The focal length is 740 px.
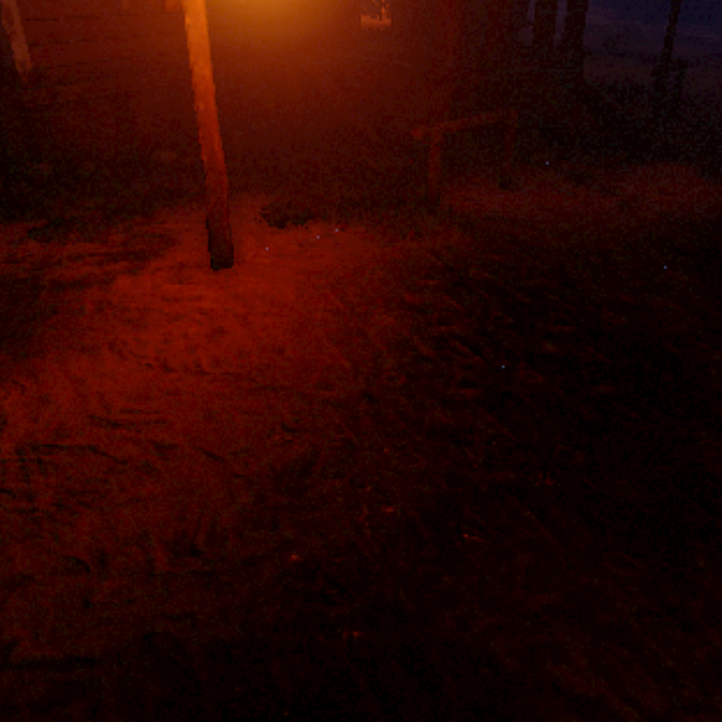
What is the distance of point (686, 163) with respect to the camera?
1131 centimetres

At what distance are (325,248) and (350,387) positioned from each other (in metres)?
2.71

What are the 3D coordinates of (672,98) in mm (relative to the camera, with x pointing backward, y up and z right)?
(-15124, 5222, 6368)

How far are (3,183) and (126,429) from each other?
4.63 m

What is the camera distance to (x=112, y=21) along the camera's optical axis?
9.15 metres

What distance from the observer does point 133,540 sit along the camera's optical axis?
3788 mm

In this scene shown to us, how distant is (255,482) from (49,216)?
16.9 ft

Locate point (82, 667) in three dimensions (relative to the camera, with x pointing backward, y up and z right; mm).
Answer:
(-3106, -1294, -1146)

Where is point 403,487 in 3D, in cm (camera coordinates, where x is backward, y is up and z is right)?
(-417, -74, 26)

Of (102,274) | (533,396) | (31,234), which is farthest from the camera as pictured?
(31,234)

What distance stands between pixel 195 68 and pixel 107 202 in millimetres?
2832

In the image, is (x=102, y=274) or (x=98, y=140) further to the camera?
(x=98, y=140)

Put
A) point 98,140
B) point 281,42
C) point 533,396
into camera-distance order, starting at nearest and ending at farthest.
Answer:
point 533,396
point 98,140
point 281,42

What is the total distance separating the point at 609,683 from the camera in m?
2.92

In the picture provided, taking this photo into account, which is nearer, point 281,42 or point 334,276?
point 334,276

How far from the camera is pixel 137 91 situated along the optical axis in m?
9.78

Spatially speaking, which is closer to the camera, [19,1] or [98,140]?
[19,1]

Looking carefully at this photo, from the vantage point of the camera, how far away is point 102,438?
15.1ft

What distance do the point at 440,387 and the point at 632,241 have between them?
4007 mm

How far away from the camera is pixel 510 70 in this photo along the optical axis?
11.7 metres

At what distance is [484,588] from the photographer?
3448 mm

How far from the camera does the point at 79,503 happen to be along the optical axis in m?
4.08

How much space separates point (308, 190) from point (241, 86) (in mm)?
2966
